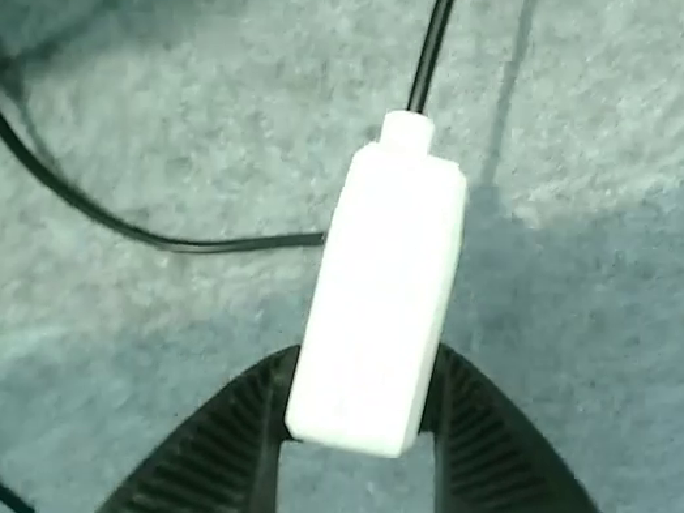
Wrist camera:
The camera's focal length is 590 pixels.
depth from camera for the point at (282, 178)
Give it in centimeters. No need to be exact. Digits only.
19
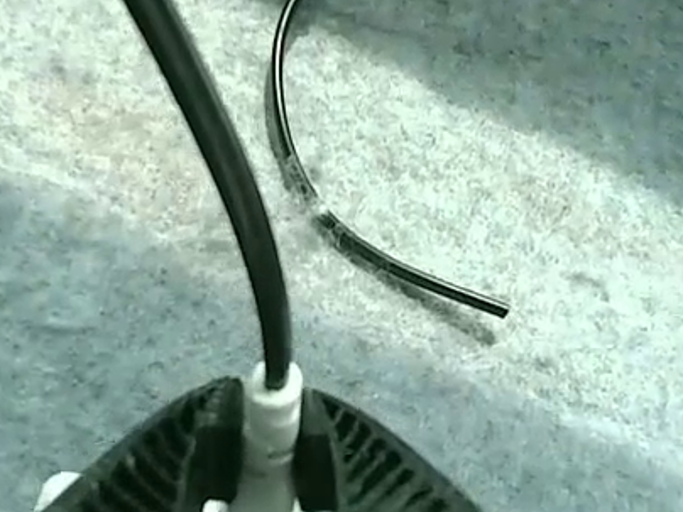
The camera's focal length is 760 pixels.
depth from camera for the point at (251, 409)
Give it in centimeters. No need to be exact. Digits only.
12
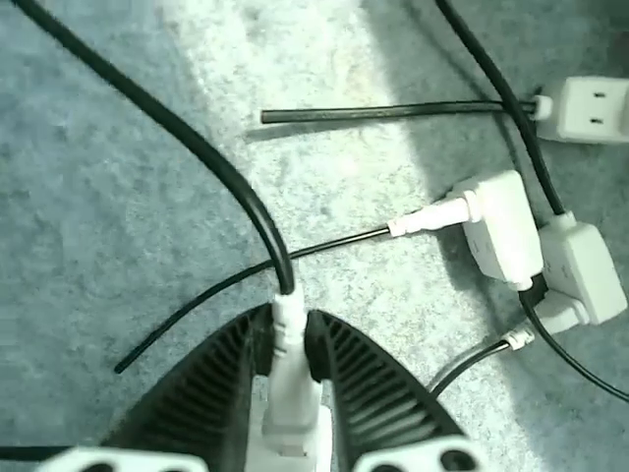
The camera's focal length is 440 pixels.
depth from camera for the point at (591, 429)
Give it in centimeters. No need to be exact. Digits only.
25
